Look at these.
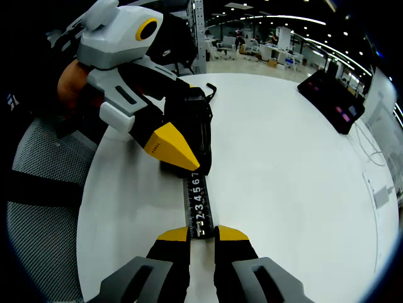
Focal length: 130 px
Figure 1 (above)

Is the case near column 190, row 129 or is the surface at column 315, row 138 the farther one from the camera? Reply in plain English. Of the case near column 190, row 129 and the surface at column 315, row 138, the one sitting further away is the surface at column 315, row 138.
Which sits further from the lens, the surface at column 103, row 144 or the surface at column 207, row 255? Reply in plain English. In terms of distance to the camera, between the surface at column 207, row 255 and the surface at column 103, row 144 the larger belongs to the surface at column 103, row 144.
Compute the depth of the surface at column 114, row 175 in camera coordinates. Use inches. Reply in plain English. Measured from the camera, the surface at column 114, row 175 is 7.0 in away.
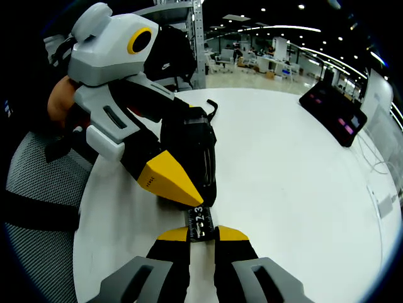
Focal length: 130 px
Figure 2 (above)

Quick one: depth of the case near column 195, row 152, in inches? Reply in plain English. In camera coordinates, the case near column 195, row 152 has a depth of 4.4 in.
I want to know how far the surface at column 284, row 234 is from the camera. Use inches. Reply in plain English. The range from the camera to the surface at column 284, row 234 is 4.5 in.
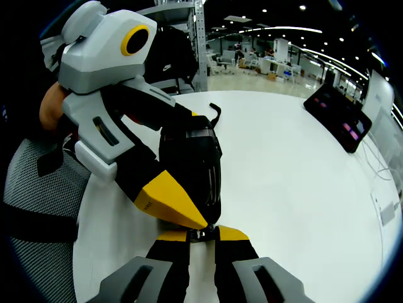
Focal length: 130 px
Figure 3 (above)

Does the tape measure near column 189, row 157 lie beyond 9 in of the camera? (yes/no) No.
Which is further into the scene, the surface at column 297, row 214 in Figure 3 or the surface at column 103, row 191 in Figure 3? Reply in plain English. Checking the surface at column 297, row 214 in Figure 3 against the surface at column 103, row 191 in Figure 3, the farther from the camera turns out to be the surface at column 103, row 191 in Figure 3.
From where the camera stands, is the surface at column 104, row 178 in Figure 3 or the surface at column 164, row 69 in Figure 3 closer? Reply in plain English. Of the surface at column 104, row 178 in Figure 3 and the surface at column 164, row 69 in Figure 3, the shallower in depth is the surface at column 104, row 178 in Figure 3.
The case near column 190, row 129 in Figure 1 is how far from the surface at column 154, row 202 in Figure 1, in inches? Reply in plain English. The vector from the surface at column 154, row 202 in Figure 1 to the case near column 190, row 129 in Figure 1 has a length of 3.8 in.
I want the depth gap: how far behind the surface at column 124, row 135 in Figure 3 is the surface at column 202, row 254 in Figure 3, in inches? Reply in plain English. Along the optical axis, the surface at column 202, row 254 in Figure 3 lies beyond the surface at column 124, row 135 in Figure 3 by 1.7 in.
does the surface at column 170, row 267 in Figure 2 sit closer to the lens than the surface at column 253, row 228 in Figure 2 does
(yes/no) Yes.
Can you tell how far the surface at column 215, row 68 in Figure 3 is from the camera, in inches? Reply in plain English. The surface at column 215, row 68 in Figure 3 appears at a camera distance of 134.7 in.
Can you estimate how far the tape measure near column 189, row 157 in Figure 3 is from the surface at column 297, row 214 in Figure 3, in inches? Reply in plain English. The Euclidean distance from the surface at column 297, row 214 in Figure 3 to the tape measure near column 189, row 157 in Figure 3 measures 5.8 in.
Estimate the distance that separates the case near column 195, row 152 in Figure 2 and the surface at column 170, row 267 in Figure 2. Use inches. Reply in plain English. The direct distance between the case near column 195, row 152 in Figure 2 and the surface at column 170, row 267 in Figure 2 works out to 3.4 in.
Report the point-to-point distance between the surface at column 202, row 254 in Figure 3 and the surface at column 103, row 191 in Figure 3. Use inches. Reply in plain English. A straight line from the surface at column 202, row 254 in Figure 3 to the surface at column 103, row 191 in Figure 3 would be 7.0 in long.
